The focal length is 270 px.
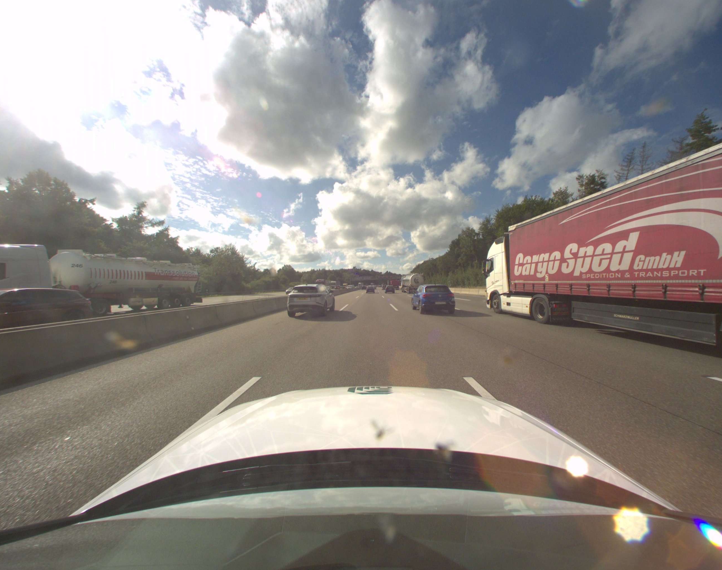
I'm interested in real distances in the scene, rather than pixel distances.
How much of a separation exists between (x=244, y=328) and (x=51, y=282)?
12.3 meters

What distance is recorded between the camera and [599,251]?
24.1 ft

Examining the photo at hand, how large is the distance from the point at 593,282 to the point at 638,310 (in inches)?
54.7

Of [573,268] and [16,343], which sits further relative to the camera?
[573,268]

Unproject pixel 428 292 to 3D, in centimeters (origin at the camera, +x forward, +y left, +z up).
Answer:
(1300, -328, -37)

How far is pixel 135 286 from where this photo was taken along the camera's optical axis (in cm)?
1919

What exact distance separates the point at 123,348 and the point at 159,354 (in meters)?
1.18

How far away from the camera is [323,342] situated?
7.39 metres

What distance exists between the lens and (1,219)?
106ft

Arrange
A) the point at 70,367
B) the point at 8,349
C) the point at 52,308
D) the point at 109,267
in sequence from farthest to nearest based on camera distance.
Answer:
the point at 109,267
the point at 52,308
the point at 70,367
the point at 8,349

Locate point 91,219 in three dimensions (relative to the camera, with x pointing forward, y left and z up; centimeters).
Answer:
(4610, 4497, 1070)

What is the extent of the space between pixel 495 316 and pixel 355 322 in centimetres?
636

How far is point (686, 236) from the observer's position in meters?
5.35

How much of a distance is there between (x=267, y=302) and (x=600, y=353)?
51.0ft

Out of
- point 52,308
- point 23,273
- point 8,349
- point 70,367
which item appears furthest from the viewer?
point 23,273

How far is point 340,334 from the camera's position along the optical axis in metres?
8.64

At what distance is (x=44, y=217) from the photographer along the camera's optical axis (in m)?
33.8

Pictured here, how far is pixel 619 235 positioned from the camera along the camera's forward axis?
677 centimetres

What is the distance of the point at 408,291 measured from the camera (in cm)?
4866

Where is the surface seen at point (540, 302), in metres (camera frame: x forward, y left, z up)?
(10.07, -6.77, -0.65)

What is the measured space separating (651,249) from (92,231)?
6064 centimetres

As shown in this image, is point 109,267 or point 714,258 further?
point 109,267

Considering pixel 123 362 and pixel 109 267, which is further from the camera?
pixel 109 267
